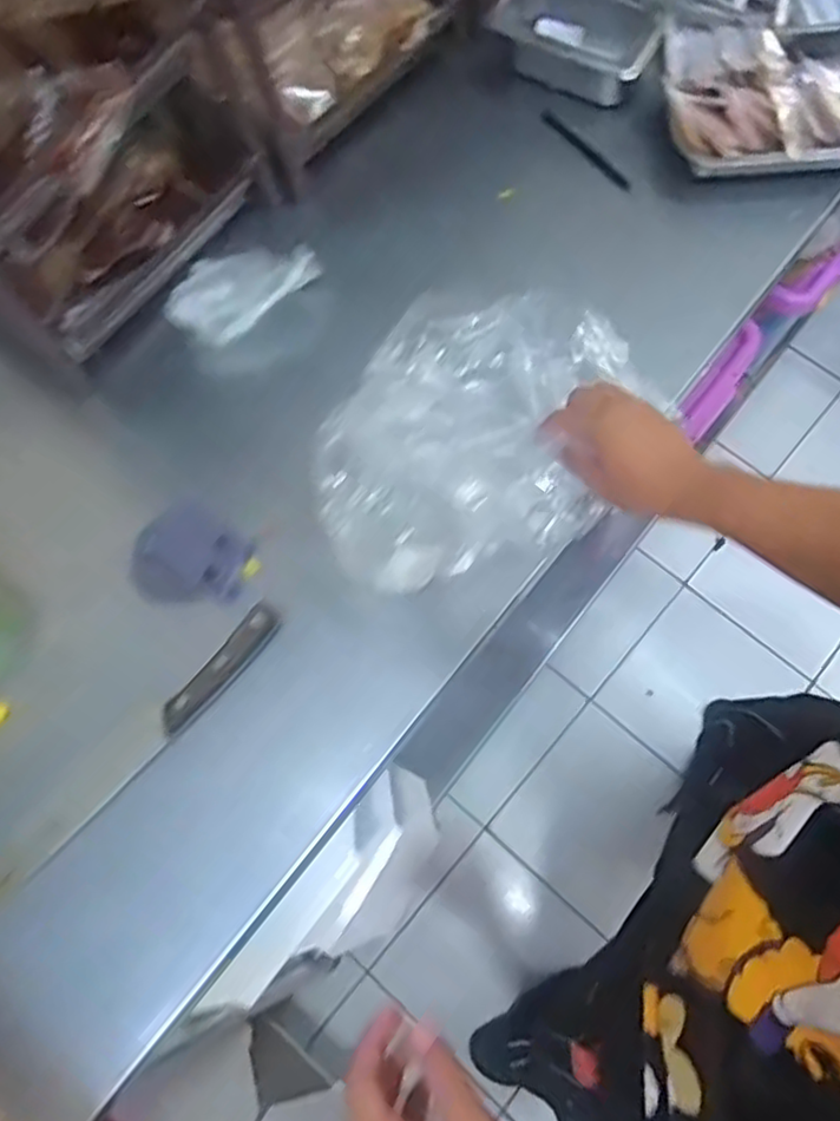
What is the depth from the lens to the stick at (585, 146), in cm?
78.7
